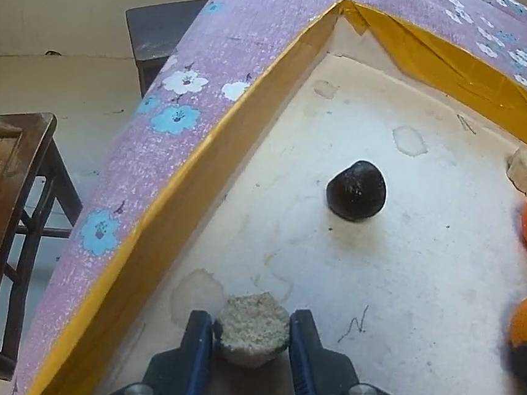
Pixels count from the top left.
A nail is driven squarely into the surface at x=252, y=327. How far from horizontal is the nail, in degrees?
82 deg.
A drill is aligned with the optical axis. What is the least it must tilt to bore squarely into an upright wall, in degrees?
54 deg.
